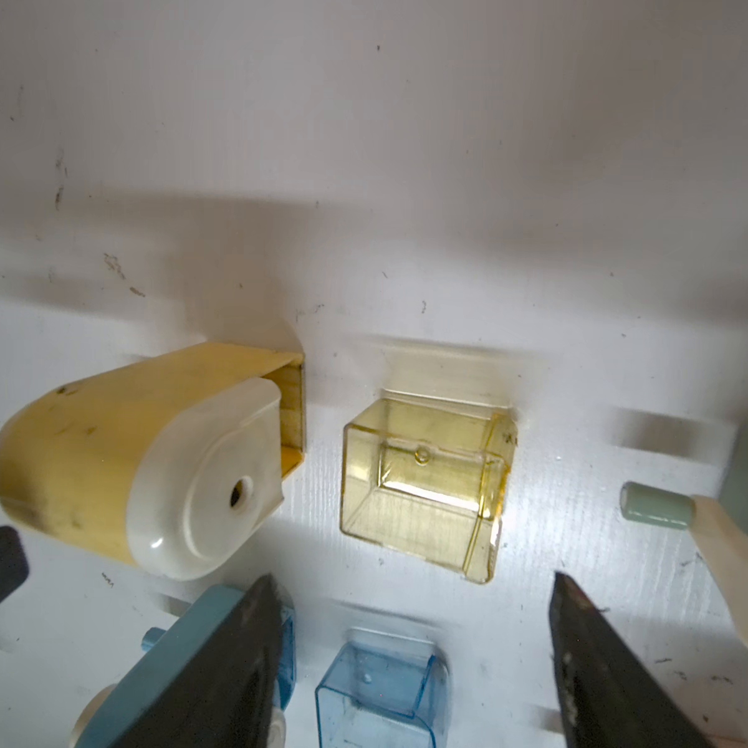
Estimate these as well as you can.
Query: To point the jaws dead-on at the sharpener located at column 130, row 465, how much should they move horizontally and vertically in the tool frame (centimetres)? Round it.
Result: left by 7 cm / up by 2 cm
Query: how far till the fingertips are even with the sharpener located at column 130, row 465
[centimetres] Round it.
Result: roughly 2 cm
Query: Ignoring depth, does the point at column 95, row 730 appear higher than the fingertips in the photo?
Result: no
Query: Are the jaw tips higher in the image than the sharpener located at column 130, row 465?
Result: no
